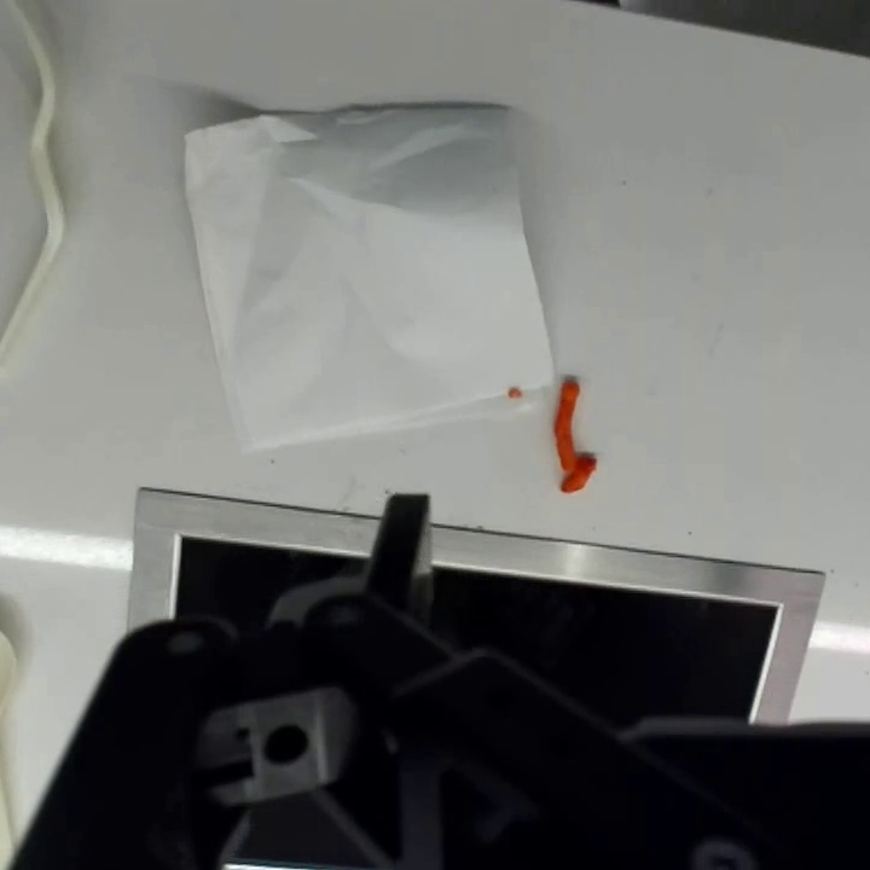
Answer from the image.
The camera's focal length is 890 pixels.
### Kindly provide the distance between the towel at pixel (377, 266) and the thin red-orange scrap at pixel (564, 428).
9.6 cm.

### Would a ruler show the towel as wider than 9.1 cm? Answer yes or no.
Yes.

